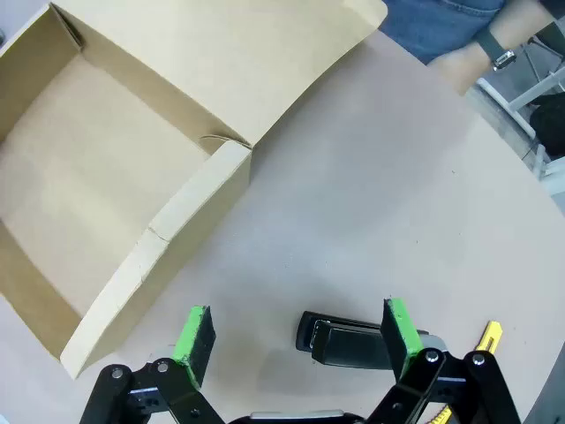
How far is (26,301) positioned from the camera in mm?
170

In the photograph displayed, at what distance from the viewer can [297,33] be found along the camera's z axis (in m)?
0.20

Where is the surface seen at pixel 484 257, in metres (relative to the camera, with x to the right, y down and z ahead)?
(0.209, 0.039, 0.283)

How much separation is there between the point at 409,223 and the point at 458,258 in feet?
0.22

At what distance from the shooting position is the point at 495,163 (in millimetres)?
303

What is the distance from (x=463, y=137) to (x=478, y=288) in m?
0.16

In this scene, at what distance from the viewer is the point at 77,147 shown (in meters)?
0.25

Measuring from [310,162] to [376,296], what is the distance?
0.425ft

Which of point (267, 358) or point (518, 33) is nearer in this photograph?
point (267, 358)

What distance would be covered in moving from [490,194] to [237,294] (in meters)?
0.28

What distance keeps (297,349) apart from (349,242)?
100 mm

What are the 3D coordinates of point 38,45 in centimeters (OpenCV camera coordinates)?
(-22.2, -15.8, 19.7)

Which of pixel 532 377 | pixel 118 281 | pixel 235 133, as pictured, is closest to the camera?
pixel 118 281

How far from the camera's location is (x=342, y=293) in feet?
0.85

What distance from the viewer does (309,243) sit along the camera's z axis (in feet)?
0.86

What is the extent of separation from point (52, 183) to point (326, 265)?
261mm

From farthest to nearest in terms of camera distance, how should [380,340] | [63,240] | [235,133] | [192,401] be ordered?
[63,240] → [380,340] → [235,133] → [192,401]

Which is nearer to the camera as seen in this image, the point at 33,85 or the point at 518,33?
the point at 33,85

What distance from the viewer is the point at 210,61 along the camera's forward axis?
7.38 inches

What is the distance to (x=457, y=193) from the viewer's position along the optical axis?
0.949 feet

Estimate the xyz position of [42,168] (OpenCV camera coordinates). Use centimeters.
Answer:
(-22.9, -4.9, 24.2)

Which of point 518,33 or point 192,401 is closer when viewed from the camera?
point 192,401

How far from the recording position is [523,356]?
0.899ft
